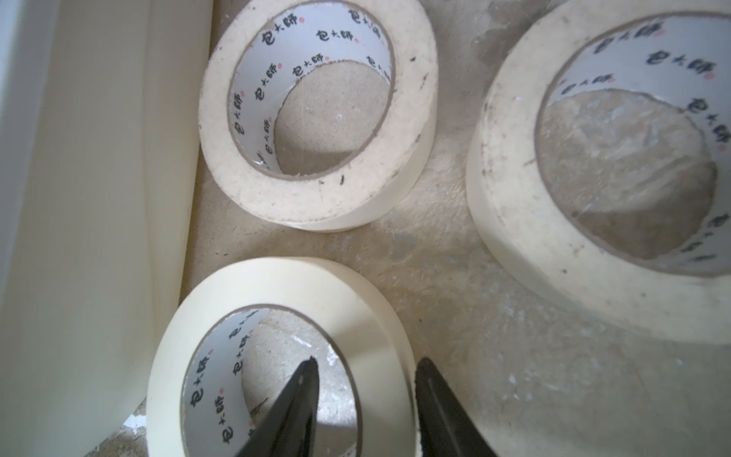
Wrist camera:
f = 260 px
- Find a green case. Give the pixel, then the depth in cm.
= Not in view.
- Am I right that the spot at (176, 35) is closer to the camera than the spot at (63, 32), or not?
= No.
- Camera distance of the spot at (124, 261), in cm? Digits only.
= 11.1
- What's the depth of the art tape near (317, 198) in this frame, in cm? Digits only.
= 10.7
